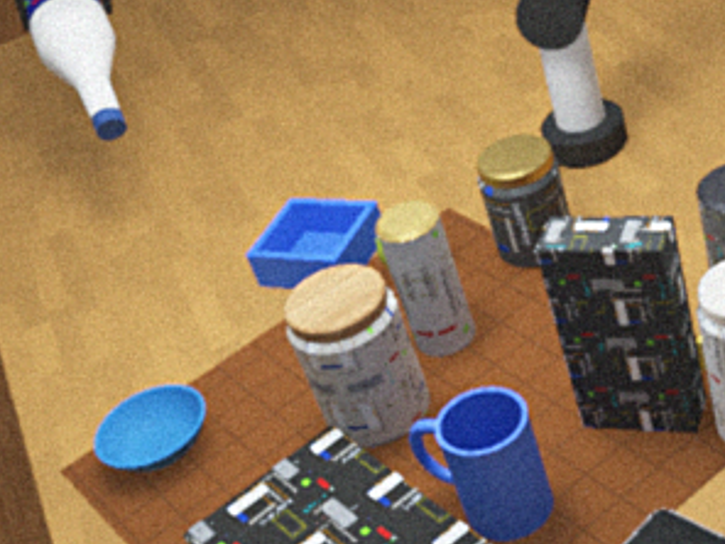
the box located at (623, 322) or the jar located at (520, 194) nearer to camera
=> the box
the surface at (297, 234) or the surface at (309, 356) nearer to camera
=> the surface at (309, 356)
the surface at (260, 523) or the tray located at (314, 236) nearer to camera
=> the surface at (260, 523)
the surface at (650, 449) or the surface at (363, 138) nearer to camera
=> the surface at (650, 449)
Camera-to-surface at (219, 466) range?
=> about 112.5 centimeters
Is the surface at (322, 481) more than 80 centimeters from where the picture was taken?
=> yes
